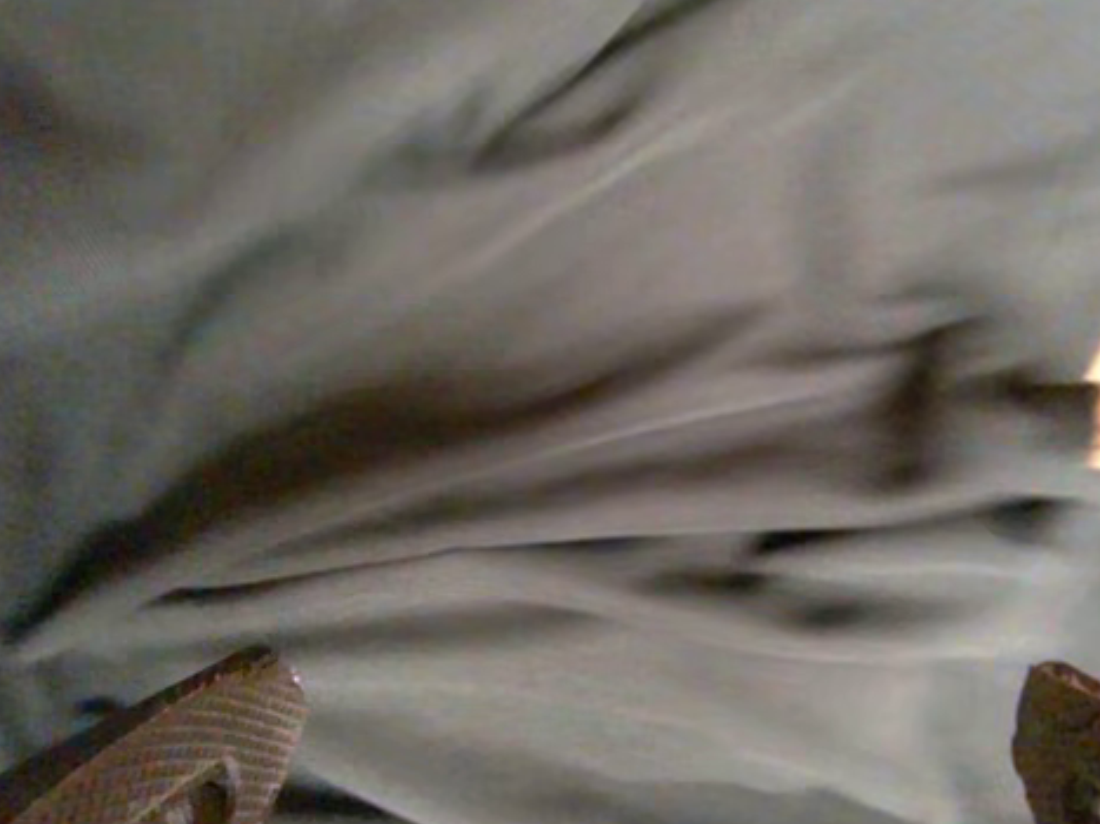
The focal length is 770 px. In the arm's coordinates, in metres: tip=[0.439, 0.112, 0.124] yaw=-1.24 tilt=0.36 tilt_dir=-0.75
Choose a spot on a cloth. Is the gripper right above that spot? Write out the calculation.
Cloth: pixel (505, 333)
Where the gripper would land: (509, 415)
Gap right in the picture ≈ 0.000 m
Gap up in the picture ≈ 0.023 m
Picture right, in the arm's axes = (cos(yaw), sin(yaw)) = (cos(-1.24), sin(-1.24)) = (0.325, -0.946)
Picture up, in the arm's axes = (-sin(yaw), cos(yaw)) = (0.946, 0.325)
Move = gap right × picture right + gap up × picture up = 0.000 × (0.325, -0.946) + 0.023 × (0.946, 0.325) = (0.022, 0.007) m
Goal = tip + move = (0.439, 0.112) + (0.022, 0.007) = (0.461, 0.119) m
Length of the move = √(0.022² + 0.007²) = 0.023 m
Lined up (within 0.02 m)? 0.023 ≥ 0.02, so no
